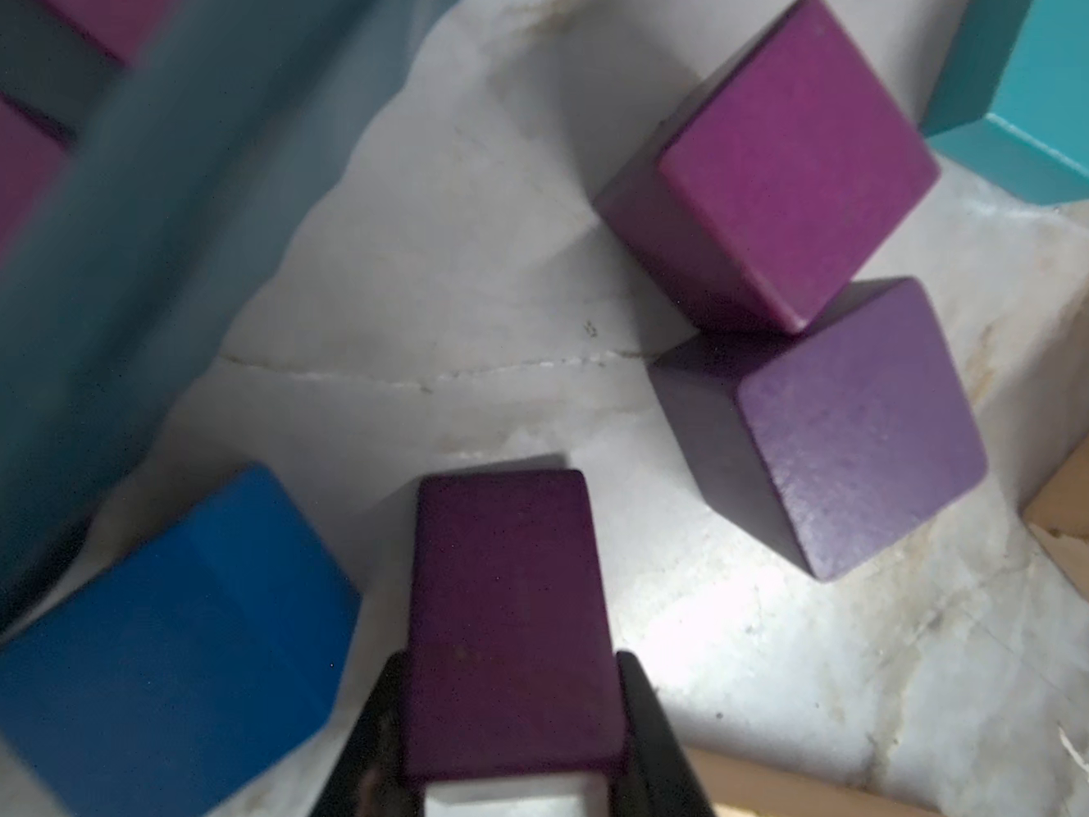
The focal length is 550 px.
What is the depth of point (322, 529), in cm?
9.0
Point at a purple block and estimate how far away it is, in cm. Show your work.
Location: (790, 166)
Opposite edges: (696, 92), (855, 271)
Size in pixels = sqrt((855 - 696)^2 + (271 - 92)^2) = 239 px
Real size ≈ 3.0 cm
Distance from the camera = focal length * real size / size in pixels = 550 * 3.0 / 239 = 6.9 cm
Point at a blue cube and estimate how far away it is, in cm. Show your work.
Location: (150, 696)
Opposite edges: (109, 570), (257, 773)
Size in pixels = sqrt((257 - 109)^2 + (773 - 570)^2) = 251 px
Real size ≈ 3.1 cm
Distance from the camera = focal length * real size / size in pixels = 550 * 3.1 / 251 = 6.8 cm
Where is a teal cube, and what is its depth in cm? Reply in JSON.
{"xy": [1063, 50], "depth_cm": 9.0}
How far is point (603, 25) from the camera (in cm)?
9.1
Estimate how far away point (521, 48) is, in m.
0.089
